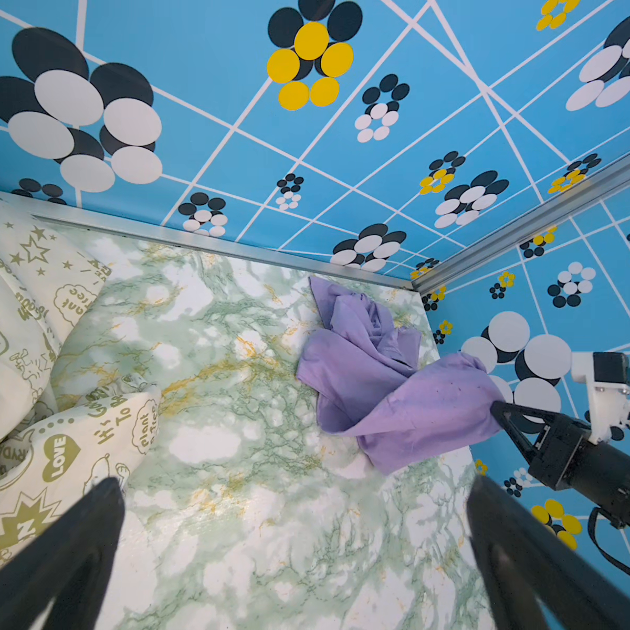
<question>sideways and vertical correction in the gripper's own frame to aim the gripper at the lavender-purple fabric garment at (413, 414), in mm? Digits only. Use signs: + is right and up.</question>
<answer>(+160, -249)</answer>
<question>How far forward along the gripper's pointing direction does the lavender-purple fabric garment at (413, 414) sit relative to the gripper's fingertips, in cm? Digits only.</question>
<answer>27.9</answer>
